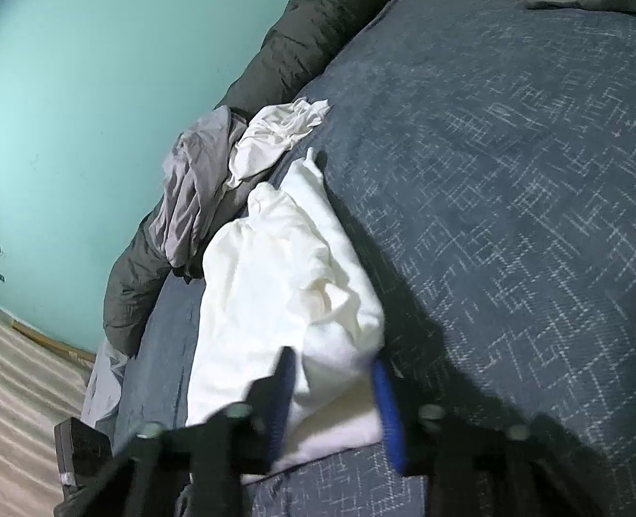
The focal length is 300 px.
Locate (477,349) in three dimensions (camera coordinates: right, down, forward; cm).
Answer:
(6.7, 3.8, 10.6)

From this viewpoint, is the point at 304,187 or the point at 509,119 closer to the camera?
the point at 509,119

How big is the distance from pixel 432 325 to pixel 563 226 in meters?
0.079

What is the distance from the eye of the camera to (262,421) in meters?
0.081

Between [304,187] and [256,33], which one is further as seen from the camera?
[256,33]

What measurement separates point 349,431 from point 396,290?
8.2 cm

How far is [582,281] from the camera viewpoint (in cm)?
7.8

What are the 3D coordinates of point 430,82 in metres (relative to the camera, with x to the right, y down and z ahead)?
(0.105, -0.174, 0.235)

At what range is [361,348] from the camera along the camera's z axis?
12.4cm

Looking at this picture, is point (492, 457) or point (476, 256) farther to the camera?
point (476, 256)

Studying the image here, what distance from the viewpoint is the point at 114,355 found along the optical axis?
1.175 meters

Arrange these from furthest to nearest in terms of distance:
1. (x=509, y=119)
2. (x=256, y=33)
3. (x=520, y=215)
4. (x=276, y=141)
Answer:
(x=256, y=33), (x=276, y=141), (x=509, y=119), (x=520, y=215)

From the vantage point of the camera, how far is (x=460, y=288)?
0.419 feet

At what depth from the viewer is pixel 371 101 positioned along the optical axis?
322 millimetres

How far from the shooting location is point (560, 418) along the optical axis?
0.210 ft

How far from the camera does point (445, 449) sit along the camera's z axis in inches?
2.36

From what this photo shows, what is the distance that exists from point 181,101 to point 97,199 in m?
0.572

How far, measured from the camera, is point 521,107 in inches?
5.23

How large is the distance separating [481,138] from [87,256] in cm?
160.0

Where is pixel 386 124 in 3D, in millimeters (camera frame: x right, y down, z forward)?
(65, -132, 262)

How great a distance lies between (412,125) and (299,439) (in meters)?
0.249

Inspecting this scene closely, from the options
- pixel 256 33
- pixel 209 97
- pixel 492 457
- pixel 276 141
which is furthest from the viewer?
pixel 209 97

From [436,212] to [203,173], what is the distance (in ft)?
1.568
